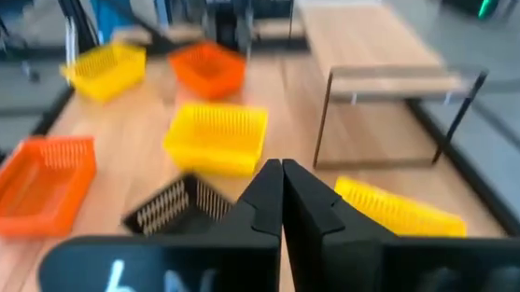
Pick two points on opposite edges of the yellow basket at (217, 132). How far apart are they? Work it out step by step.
Physical span ≈ 12.4 cm
Edges: (211, 173), (219, 104)
Span in the image = √((219 − 211)² + (173 − 104)²) = 69 px
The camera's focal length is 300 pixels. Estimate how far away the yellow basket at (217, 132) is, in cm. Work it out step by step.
Depth = focal length × physical span / span in the image = 300 × 12.4 / 69 = 53.9 cm
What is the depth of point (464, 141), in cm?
183.1
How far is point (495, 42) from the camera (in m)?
2.847
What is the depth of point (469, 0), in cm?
335.2
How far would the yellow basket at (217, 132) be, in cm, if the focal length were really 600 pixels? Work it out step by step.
Depth = focal length × physical span / span in the image = 600 × 12.4 / 69 = 107.8 cm
